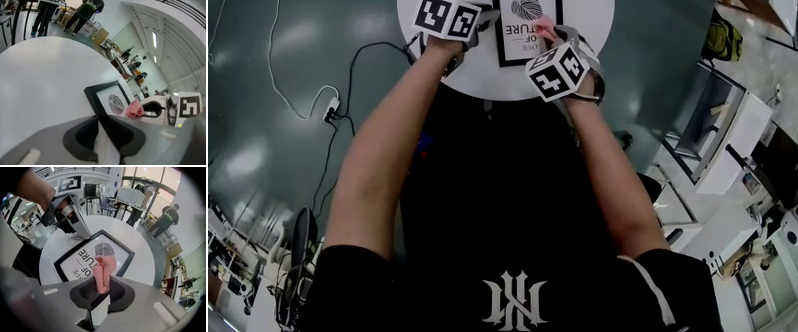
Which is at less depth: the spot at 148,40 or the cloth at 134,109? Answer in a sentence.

The nearer to the camera, of the spot at 148,40 and the cloth at 134,109, is the cloth at 134,109.

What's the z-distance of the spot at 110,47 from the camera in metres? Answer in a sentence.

From the viewpoint of this photo, the spot at 110,47 is 3.30 metres away.

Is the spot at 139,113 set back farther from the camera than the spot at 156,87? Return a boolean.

False

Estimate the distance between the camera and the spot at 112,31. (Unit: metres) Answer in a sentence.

In this image, the depth of the spot at 112,31 is roughly 2.88 metres.

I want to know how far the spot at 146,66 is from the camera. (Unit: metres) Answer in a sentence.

In this image, the depth of the spot at 146,66 is roughly 4.10 metres.

